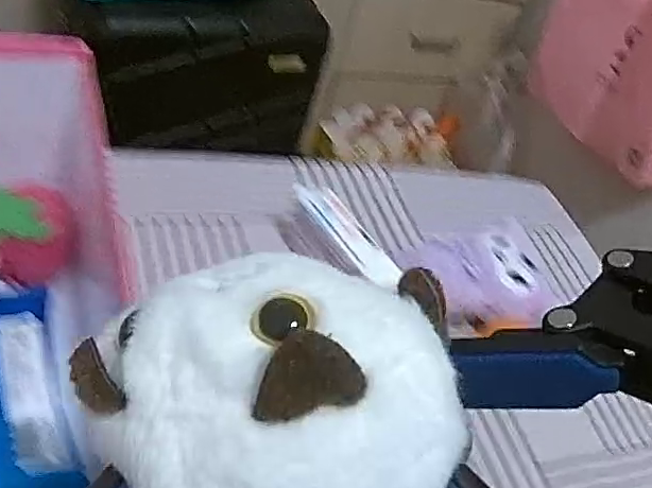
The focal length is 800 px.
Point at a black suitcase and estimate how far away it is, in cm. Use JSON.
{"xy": [210, 65], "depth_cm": 100.2}
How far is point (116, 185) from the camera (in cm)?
49.2
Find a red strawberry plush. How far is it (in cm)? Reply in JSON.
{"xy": [24, 229], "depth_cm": 39.0}
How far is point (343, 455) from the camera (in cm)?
13.3
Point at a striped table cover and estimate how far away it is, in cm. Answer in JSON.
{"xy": [593, 447], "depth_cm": 43.4}
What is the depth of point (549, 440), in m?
0.430
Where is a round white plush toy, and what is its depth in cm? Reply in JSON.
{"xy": [290, 431], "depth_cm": 13.4}
